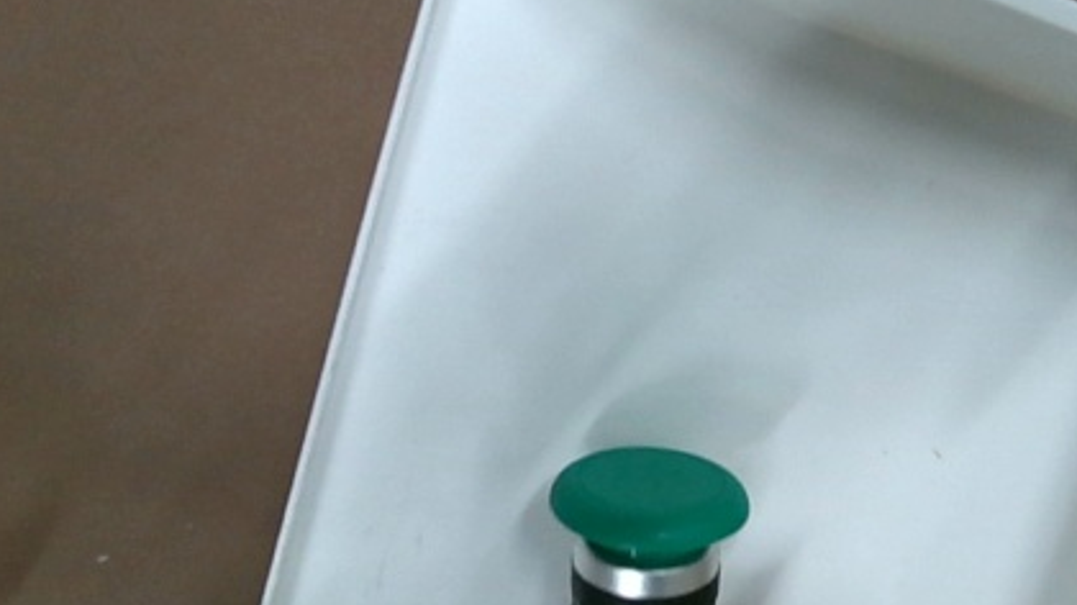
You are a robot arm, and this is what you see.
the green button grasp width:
37 mm
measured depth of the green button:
185 mm
